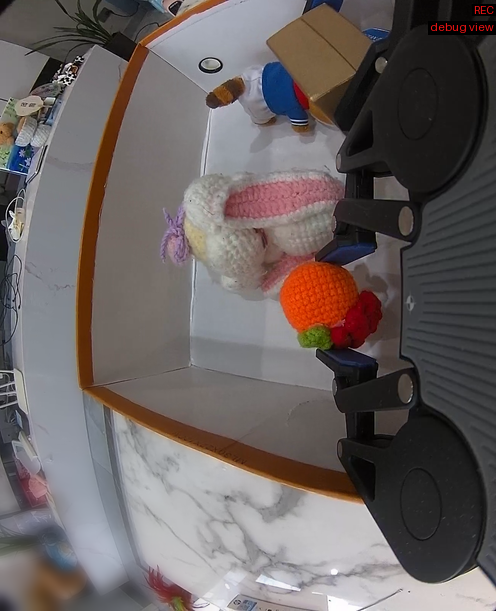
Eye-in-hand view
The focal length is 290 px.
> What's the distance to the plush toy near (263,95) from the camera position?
About 0.175 m
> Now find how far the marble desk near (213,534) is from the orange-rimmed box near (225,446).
About 0.253 m
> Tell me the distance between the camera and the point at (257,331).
About 0.223 m
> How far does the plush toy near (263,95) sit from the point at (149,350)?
About 0.216 m
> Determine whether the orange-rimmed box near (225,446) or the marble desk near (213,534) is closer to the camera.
The orange-rimmed box
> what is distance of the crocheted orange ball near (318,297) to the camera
About 0.127 m
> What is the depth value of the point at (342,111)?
About 0.102 m
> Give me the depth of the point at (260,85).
About 0.167 m
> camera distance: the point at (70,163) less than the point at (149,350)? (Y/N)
N
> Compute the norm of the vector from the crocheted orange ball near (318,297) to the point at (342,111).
About 0.087 m
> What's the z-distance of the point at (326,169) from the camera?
About 0.198 m
